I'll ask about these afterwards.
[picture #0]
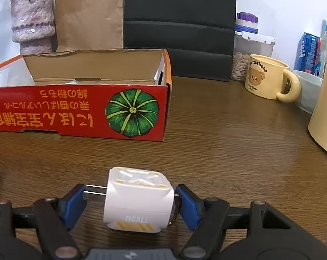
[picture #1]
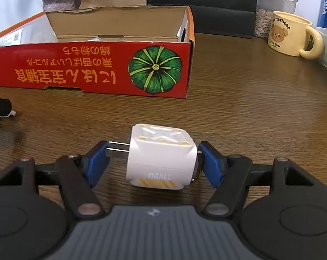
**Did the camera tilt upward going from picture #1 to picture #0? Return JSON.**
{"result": "yes"}

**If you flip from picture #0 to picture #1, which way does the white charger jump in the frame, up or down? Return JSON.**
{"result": "up"}

